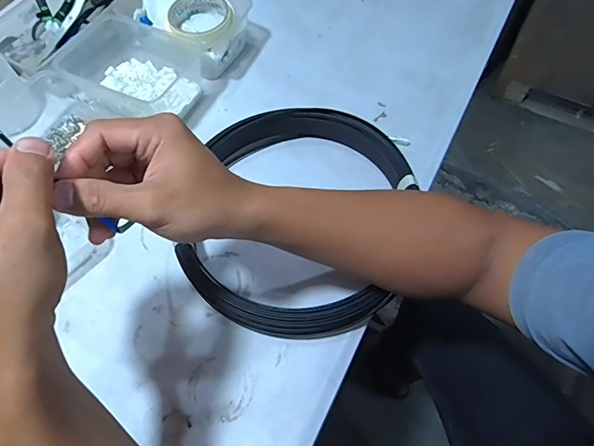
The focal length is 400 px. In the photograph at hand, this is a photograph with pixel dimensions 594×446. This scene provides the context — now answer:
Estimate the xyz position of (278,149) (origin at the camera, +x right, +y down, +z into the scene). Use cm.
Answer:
(-2.6, -10.0, 54.6)

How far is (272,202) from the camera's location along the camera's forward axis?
0.984ft

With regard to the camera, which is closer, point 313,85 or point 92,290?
point 92,290

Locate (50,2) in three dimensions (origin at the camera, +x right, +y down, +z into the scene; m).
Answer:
(-0.355, -0.318, 0.579)

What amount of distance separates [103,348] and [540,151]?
143.2 cm

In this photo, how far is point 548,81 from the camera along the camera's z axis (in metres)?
1.345

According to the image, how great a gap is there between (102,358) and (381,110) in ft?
1.505

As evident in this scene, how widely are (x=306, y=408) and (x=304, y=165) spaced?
11.65 inches

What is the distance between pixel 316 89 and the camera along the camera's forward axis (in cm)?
57.4

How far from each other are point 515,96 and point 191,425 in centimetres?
152.7

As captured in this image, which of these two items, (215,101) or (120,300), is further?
(215,101)

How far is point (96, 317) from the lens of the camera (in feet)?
1.446

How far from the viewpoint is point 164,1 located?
59.1cm

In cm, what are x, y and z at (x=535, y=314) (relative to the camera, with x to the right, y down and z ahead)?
(18.0, 6.9, 30.3)

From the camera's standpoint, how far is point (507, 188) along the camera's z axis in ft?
4.286

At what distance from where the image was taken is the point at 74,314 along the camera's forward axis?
17.38 inches

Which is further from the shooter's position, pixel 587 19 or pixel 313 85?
pixel 587 19

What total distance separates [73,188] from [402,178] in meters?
0.338

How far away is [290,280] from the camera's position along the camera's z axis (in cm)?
45.1

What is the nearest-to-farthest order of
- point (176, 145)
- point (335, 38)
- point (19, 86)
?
point (176, 145)
point (19, 86)
point (335, 38)

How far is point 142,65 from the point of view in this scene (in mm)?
591

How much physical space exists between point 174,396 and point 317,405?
141 mm

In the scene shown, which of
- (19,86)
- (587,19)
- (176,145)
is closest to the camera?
(176,145)
